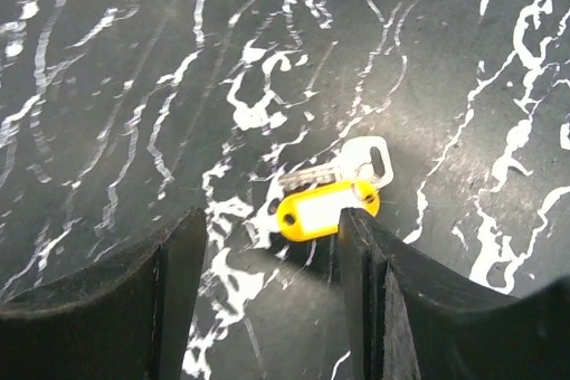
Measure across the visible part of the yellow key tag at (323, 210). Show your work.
Actual size ≈ 4.8 cm
Endpoints: (278, 223), (378, 196)
Size in pixels = √((378 − 278)² + (223 − 196)²) = 104 px
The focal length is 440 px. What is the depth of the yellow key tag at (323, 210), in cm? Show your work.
Distance from the camera = focal length × actual size ÷ size in pixels = 440 × 4.8 ÷ 104 = 20.3 cm
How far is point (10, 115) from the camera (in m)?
0.233
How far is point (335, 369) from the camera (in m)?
0.208
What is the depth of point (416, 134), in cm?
20.1
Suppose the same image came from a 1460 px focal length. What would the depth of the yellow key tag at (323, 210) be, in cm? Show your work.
Distance from the camera = focal length × actual size ÷ size in pixels = 1460 × 4.8 ÷ 104 = 67.4 cm
